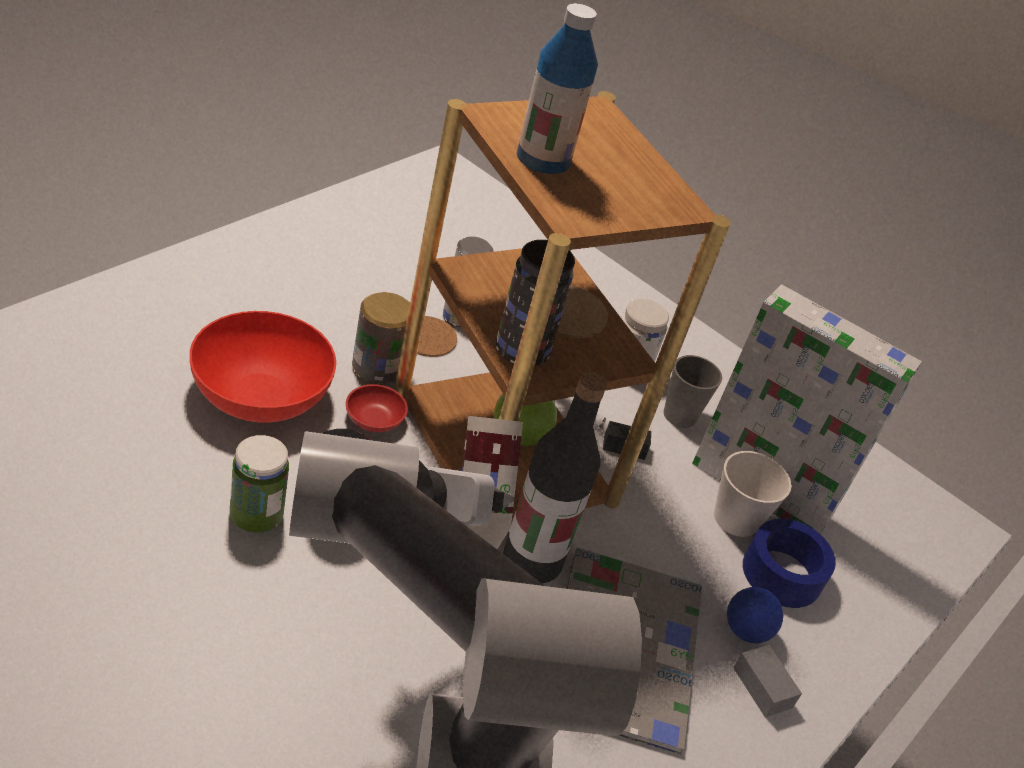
1. Say the depth of the bowl at (x=376, y=407). Answer in m. A rough figure will do.
1.6 m
2. Ranking the bottle at (x=560, y=94) and the cup at (x=690, y=389) by distance from the camera, which comes out farther?
The cup
3. What's the camera depth reading for the box at (x=807, y=402) in m? A rough figure will do.
1.5 m
4. What distance separates the bowl at (x=376, y=407) from the box at (x=807, y=402) in m? A rough figure will do.
0.6 m
5. How far away from the viewer does pixel (x=118, y=435) sit in m? A rough figure will do.
1.5 m
